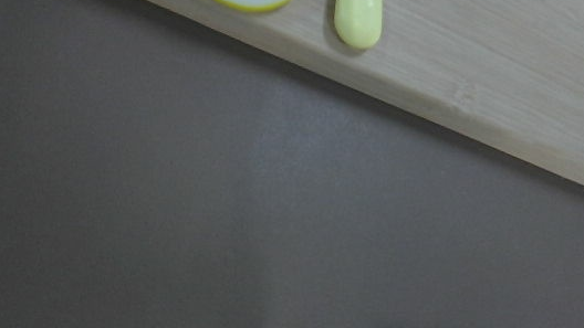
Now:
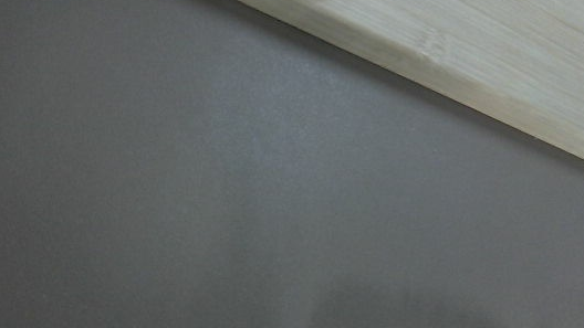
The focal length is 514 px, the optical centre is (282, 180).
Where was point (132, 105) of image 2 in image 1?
[183, 161]
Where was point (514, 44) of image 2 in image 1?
[542, 89]
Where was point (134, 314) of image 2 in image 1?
out of view
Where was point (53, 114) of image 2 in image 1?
[115, 172]
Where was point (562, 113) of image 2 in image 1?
out of view
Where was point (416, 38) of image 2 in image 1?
[446, 88]
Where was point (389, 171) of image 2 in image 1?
[420, 215]
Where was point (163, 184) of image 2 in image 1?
[211, 234]
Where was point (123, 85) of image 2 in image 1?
[175, 143]
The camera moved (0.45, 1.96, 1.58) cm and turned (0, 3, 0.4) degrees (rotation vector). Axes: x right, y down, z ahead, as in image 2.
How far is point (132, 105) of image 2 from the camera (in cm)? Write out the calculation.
In image 1: (183, 161)
Lens distortion: small
Corrected for the turn = (183, 161) rotated by (0, -3, -0.4) degrees = (155, 162)
Shift in y = 162 - 105 = 57 px
Pixels from centre = 162 - 180 = -18 px
Depth = (focal length × move down - pixels from centre × move ahead) / shift = (514 × 1.96 - (-18) × 1.58) / 57 = (1007.44 - (-28.44)) / 57 = 1035.88 / 57 = 18.2 cm
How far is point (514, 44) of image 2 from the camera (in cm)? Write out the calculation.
In image 1: (542, 89)
Lens distortion: small
Corrected for the turn = (542, 89) rotated by (0, -3, -0.4) degrees = (508, 90)
Shift in y = 90 - 44 = 46 px
Pixels from centre = 90 - 180 = -90 px
Depth = (focal length × move down - pixels from centre × move ahead) / shift = (514 × 1.96 - (-90) × 1.58) / 46 = (1007.44 - (-142.2)) / 46 = 1149.64 / 46 = 25.0 cm
